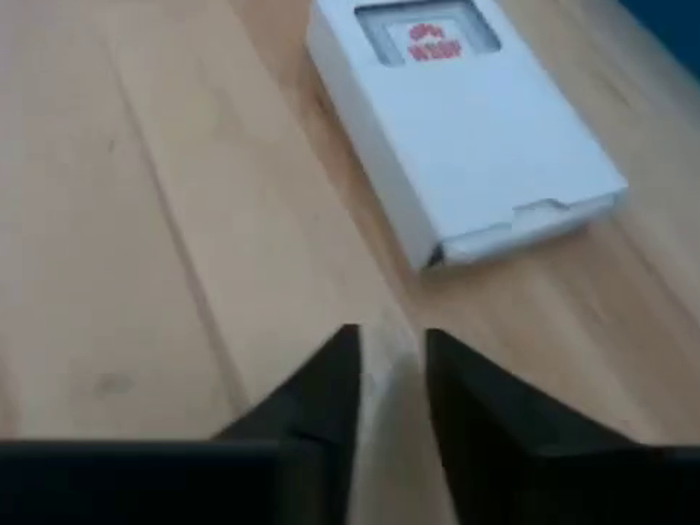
What distance is pixel column 436, row 226 from the camera at?
a: 6 centimetres
b: 11 centimetres
c: 20 centimetres
d: 4 centimetres
=> b
What distance is pixel column 136, row 127 from the camera at?
a: 13 centimetres
b: 28 centimetres
c: 19 centimetres
=> a
What distance is pixel column 460, row 385 from the camera at?
a: 8 centimetres
b: 5 centimetres
=> a
What distance is pixel column 648, row 441 from the camera at?
a: 12 centimetres
b: 6 centimetres
c: 23 centimetres
d: 3 centimetres
=> a
What distance is pixel column 638, row 270 from the camera at?
a: 14 centimetres
b: 23 centimetres
=> a
What distance is pixel column 560, row 29 from the camera at?
a: 9 centimetres
b: 13 centimetres
c: 6 centimetres
d: 19 centimetres
=> d
I'd like the distance from the camera to pixel column 476, row 277.
a: 2 centimetres
b: 4 centimetres
c: 7 centimetres
d: 13 centimetres
=> d
Measure how far pixel column 648, row 441 and pixel column 436, row 226 are from each other.
a: 7 centimetres
b: 62 centimetres
c: 30 centimetres
d: 15 centimetres
=> a
